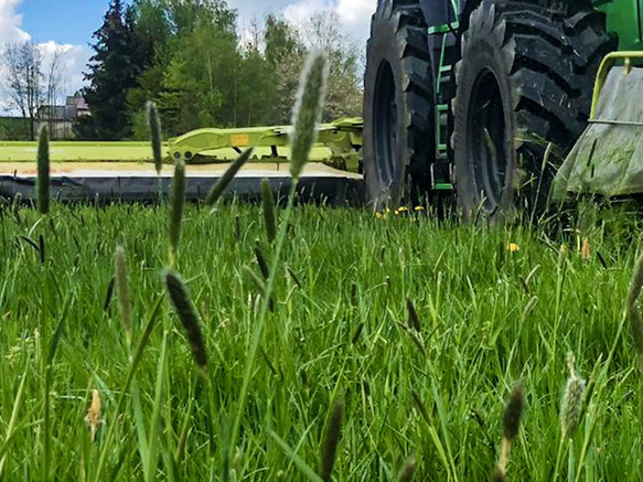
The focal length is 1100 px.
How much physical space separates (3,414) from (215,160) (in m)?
7.83

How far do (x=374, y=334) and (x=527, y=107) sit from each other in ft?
11.5

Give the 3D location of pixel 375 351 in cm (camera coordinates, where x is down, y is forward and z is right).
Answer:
(21, 207, 10)

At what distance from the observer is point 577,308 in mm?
2399

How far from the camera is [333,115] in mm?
19080

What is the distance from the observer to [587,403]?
1438mm

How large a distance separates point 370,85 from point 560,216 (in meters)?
4.43

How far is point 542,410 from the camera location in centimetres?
160

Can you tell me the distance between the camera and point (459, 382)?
1.82m

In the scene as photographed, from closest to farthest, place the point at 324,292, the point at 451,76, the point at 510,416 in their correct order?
1. the point at 510,416
2. the point at 324,292
3. the point at 451,76

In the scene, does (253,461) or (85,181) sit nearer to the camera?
(253,461)

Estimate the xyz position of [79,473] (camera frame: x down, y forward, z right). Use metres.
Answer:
(0.24, 1.16, -0.24)

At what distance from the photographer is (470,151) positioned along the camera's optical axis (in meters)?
6.40

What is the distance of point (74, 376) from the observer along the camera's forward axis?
6.59 feet

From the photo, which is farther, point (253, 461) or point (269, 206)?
point (253, 461)

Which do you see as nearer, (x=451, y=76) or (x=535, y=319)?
(x=535, y=319)

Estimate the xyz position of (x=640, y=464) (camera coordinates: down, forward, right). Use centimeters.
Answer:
(28, 134, 40)

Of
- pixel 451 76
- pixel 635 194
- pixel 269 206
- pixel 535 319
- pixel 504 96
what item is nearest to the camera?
pixel 269 206

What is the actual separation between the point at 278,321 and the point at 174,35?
55.1 metres

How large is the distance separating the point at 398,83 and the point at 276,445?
6848 mm

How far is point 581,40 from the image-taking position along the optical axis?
5733mm

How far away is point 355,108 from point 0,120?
3547cm

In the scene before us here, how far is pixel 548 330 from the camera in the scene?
2.32m
